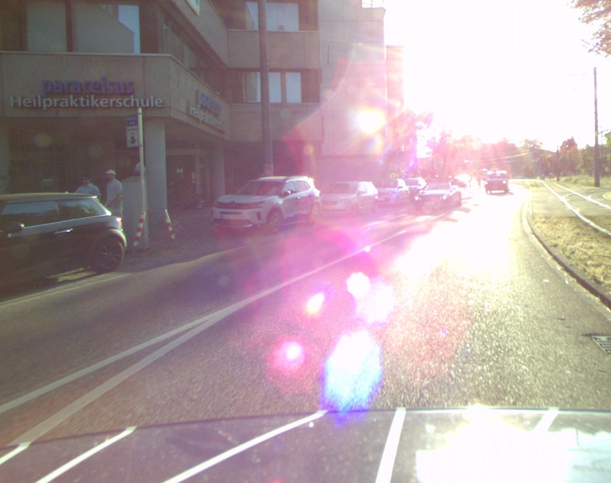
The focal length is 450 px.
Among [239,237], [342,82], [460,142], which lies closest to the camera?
[239,237]

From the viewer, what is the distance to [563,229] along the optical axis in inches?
457

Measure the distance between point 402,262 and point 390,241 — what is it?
273 cm

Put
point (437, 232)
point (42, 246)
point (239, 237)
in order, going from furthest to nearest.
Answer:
point (239, 237), point (437, 232), point (42, 246)

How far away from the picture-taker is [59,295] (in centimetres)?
820

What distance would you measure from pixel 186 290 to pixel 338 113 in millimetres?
33381

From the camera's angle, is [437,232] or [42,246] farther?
[437,232]

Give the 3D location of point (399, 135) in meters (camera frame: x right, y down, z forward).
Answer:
(15.04, -16.37, 67.42)

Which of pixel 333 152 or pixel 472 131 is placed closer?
pixel 333 152

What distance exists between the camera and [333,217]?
19375 mm

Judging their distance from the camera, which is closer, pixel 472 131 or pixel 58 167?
pixel 58 167

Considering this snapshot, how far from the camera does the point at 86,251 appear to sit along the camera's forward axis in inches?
336

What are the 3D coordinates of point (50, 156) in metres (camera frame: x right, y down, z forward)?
(-9.87, -3.58, 20.56)

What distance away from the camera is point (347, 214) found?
58.8 feet

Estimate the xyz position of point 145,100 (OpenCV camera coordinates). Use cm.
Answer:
(-484, -455, 1526)

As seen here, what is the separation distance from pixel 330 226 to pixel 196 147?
34.7ft

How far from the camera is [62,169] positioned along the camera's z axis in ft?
76.8

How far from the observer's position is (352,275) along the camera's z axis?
7.83 meters

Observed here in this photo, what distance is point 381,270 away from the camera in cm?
809

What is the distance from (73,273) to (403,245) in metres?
6.57

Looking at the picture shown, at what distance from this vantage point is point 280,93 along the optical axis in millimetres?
24984

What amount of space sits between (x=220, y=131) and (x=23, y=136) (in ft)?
24.2

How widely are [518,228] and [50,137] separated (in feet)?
61.0
